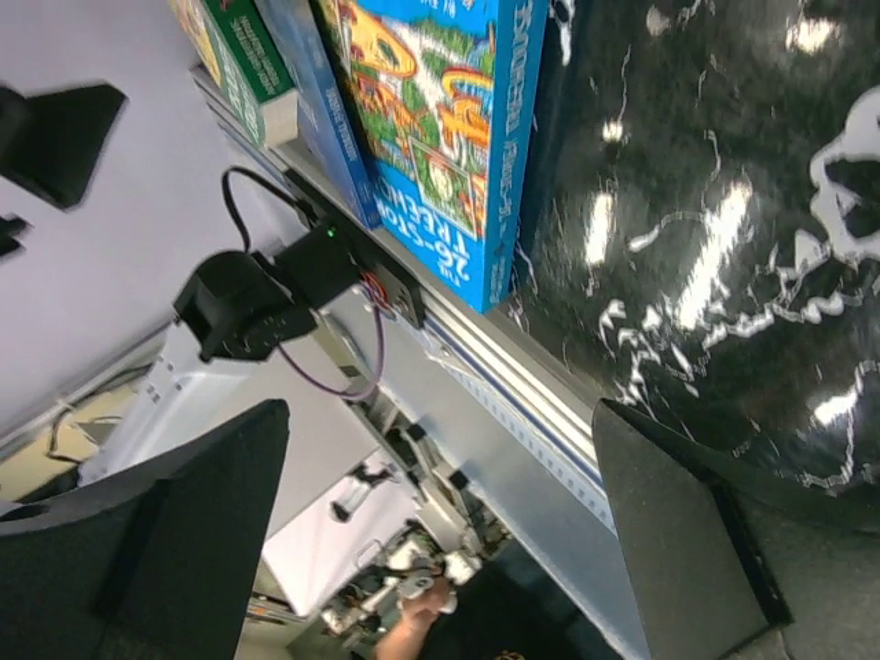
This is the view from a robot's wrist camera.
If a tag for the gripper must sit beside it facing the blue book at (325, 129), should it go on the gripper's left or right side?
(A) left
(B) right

A

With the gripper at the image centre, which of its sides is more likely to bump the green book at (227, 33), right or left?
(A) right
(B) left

B

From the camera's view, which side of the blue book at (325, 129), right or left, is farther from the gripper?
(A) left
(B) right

A

